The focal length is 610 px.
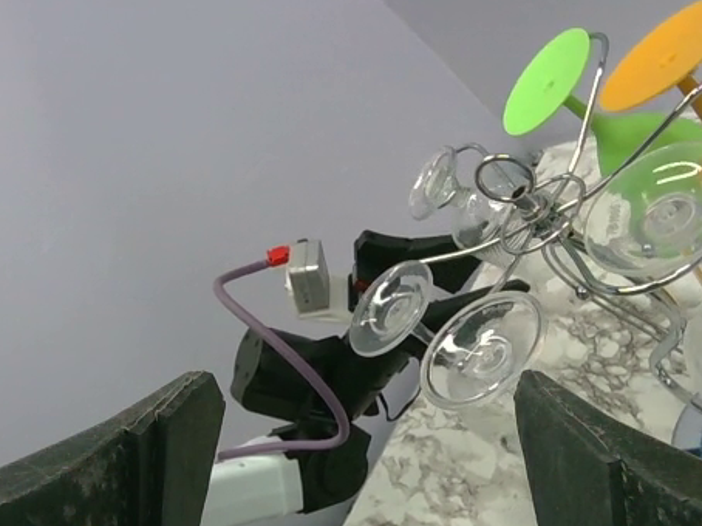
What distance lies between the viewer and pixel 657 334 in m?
0.605

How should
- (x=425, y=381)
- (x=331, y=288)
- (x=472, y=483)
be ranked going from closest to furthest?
(x=425, y=381), (x=331, y=288), (x=472, y=483)

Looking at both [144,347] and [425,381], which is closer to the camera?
[425,381]

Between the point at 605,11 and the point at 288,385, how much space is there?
595mm

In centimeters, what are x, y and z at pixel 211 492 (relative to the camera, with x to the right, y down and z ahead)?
(-11.1, 18.3, 47.6)

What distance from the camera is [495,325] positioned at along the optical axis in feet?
0.977

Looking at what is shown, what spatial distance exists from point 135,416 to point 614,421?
0.087 m

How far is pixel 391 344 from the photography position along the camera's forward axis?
37.5 centimetres

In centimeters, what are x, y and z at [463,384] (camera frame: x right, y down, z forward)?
(5.5, 6.0, 29.2)

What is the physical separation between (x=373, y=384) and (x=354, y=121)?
51.5 cm

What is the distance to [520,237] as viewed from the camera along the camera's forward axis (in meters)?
0.347

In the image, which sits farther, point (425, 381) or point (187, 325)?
point (187, 325)

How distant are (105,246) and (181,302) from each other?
11.0 cm

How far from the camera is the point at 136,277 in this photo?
0.751 m

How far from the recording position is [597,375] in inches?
25.31

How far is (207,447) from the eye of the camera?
0.138 m

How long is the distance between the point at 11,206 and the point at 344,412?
1.512 ft

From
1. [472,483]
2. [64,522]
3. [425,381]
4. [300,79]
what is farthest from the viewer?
[300,79]

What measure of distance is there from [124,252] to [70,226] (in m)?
0.065

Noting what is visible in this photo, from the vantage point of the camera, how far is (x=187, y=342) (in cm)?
77.6

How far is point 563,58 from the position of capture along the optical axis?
1.235 ft

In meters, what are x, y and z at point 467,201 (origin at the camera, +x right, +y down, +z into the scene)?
(0.079, -0.041, 0.409)

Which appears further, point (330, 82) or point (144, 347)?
point (330, 82)
